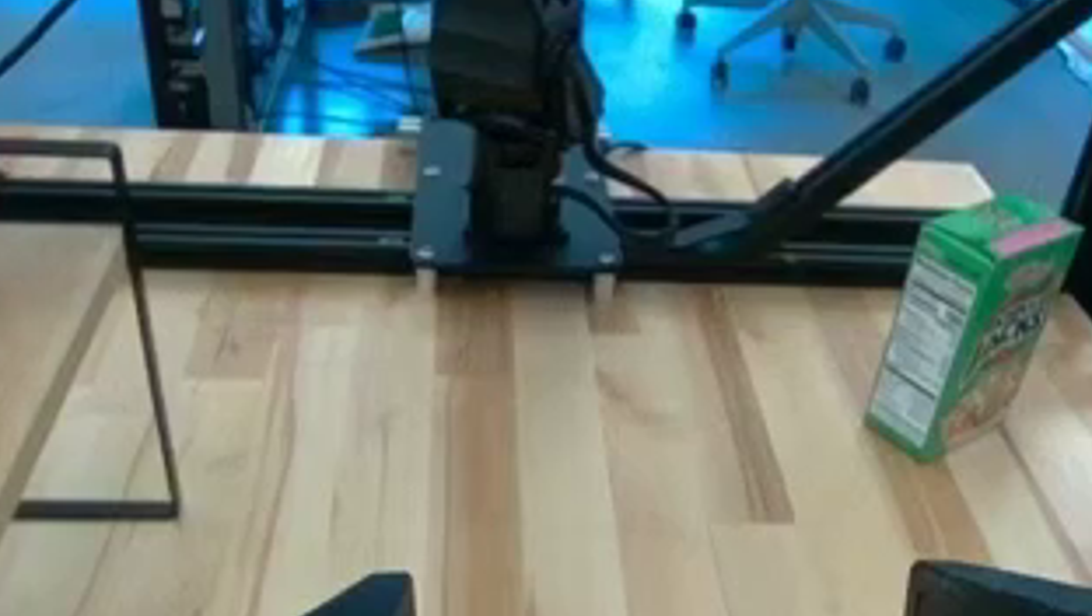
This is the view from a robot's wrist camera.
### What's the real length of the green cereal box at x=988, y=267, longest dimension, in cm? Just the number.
13.7

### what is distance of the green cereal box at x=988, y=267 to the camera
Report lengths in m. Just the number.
0.523

